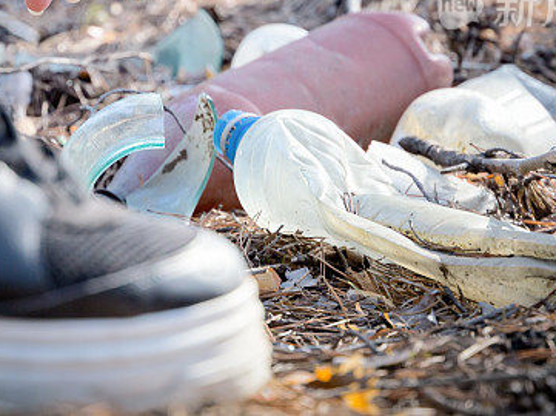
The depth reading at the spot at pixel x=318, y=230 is 78.6 cm.
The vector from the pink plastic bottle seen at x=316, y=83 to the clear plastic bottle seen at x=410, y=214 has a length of 16.9 cm.
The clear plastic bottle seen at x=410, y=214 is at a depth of 75.7 cm.
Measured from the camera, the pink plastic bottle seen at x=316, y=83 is 91.3 cm away.
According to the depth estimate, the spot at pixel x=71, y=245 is 61.1 cm from the camera.
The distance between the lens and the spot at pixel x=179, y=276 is 60.9 cm.
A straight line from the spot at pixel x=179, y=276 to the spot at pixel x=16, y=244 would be 6.7 cm long.
